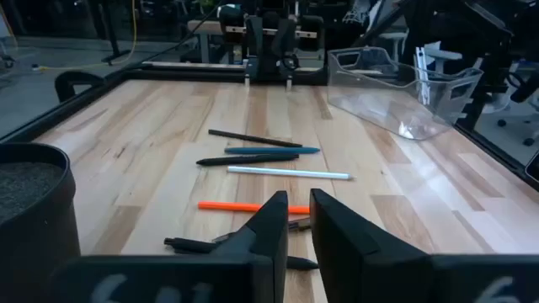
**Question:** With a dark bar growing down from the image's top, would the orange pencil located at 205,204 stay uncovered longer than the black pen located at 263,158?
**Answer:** yes

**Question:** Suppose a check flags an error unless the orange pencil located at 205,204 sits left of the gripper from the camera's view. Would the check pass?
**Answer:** yes

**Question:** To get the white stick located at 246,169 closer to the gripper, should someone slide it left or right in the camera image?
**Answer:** right

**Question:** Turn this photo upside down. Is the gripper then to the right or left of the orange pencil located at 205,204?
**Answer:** left

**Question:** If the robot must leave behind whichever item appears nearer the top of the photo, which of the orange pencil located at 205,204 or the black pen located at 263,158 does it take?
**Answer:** the orange pencil

